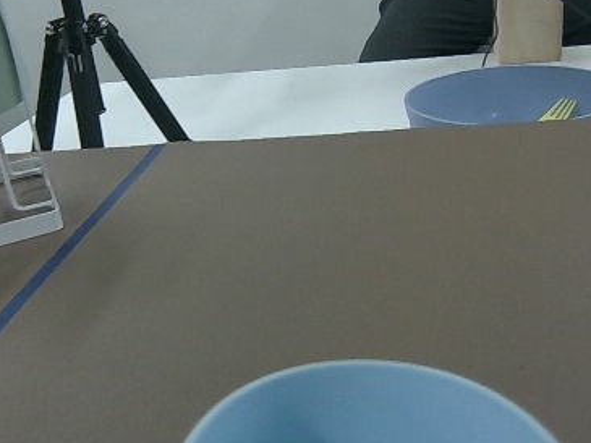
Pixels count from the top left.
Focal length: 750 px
Input: Would you say point column 531, row 262 sits under 20 cm away from the camera?
Output: Nope
Input: Would you say point column 386, row 139 sits under 40 cm away from the camera?
Output: Nope
Input: Would you say point column 57, row 351 sits under 50 cm away from the camera?
Output: Yep
Input: Would you say point column 110, row 413 sits under 70 cm away from the camera?
Output: Yep
Input: Would you say point column 543, row 382 sits under 20 cm away from the camera?
Output: Nope
Input: Would you say point column 324, row 86 sits under 150 cm away from the camera?
Output: Yep
